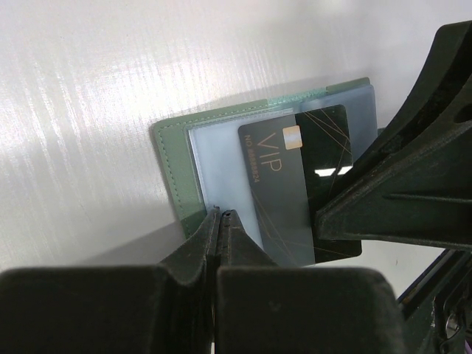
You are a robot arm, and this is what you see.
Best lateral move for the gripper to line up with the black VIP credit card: right.
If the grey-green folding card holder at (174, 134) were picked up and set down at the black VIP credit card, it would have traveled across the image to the right.
